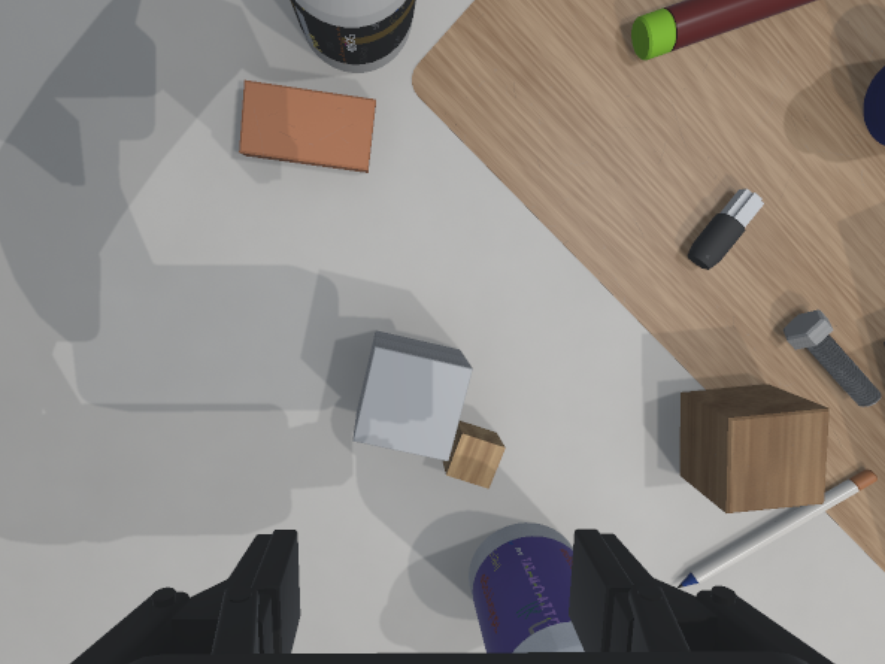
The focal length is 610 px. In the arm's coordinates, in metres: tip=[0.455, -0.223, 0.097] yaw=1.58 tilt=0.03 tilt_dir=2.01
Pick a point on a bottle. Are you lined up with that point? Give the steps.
Bottle: at (524, 590)
Where the gripper would land: (411, 426)
Gap right in the image ≈ 0.050 m
Gap up in the image ≈ -0.072 m
Image right, in the arm's axes = (cos(yaw), sin(yaw)) = (cos(1.58), sin(1.58)) = (-0.009, 1.000)
Image up, in the arm's axes = (-sin(yaw), cos(yaw)) = (-1.000, -0.009)
Move = gap right × image right + gap up × image up = 0.050 × (-0.009, 1.000) + (-0.072) × (-1.000, -0.009) = (0.072, 0.051) m
Target = tip + move = (0.455, -0.223) + (0.072, 0.051) = (0.527, -0.172) m
Distance to move = √(0.072² + 0.051²) = 0.088 m
Lined up (within 0.02 m)? 0.088 ≥ 0.02, so no
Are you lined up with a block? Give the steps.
Block: at (412, 396)
Where the gripper would land: (411, 426)
Gap right in the image ≈ 0.000 m
Gap up in the image ≈ 0.014 m
Image right, in the arm's axes = (cos(yaw), sin(yaw)) = (cos(1.58), sin(1.58)) = (-0.009, 1.000)
Image up, in the arm's axes = (-sin(yaw), cos(yaw)) = (-1.000, -0.009)
Move = gap right × image right + gap up × image up = 0.000 × (-0.009, 1.000) + 0.014 × (-1.000, -0.009) = (-0.014, 0.000) m
Target = tip + move = (0.455, -0.223) + (-0.014, 0.000) = (0.441, -0.223) m
Distance to move = √((-0.014)² + 0.000²) = 0.014 m
Lined up (within 0.02 m)? 0.014 < 0.02, so yes
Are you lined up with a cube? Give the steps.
Cube: at (475, 455)
Where the gripper would land: (411, 426)
Gap right in the image ≈ 0.033 m
Gap up in the image ≈ -0.022 m
Image right, in the arm's axes = (cos(yaw), sin(yaw)) = (cos(1.58), sin(1.58)) = (-0.009, 1.000)
Image up, in the arm's axes = (-sin(yaw), cos(yaw)) = (-1.000, -0.009)
Move = gap right × image right + gap up × image up = 0.033 × (-0.009, 1.000) + (-0.022) × (-1.000, -0.009) = (0.022, 0.033) m
Target = tip + move = (0.455, -0.223) + (0.022, 0.033) = (0.477, -0.190) m
Distance to move = √(0.022² + 0.033²) = 0.040 m
Lined up (within 0.02 m)? 0.040 ≥ 0.02, so no
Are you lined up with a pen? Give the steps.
Pen: at (778, 528)
Where the gripper would land: (411, 426)
Gap right in the image ≈ 0.201 m
Gap up in the image ≈ -0.071 m
Image right, in the arm's axes = (cos(yaw), sin(yaw)) = (cos(1.58), sin(1.58)) = (-0.009, 1.000)
Image up, in the arm's axes = (-sin(yaw), cos(yaw)) = (-1.000, -0.009)
Move = gap right × image right + gap up × image up = 0.201 × (-0.009, 1.000) + (-0.071) × (-1.000, -0.009) = (0.069, 0.202) m
Target = tip + move = (0.455, -0.223) + (0.069, 0.202) = (0.524, -0.021) m
Distance to move = √(0.069² + 0.202²) = 0.213 m
Lined up (within 0.02 m)? 0.213 ≥ 0.02, so no
